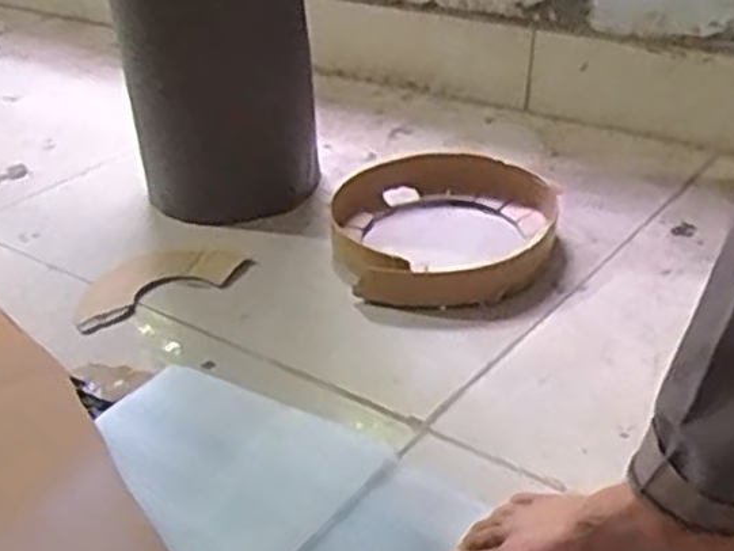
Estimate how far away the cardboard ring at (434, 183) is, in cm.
113.4
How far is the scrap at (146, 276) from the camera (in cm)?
111.8
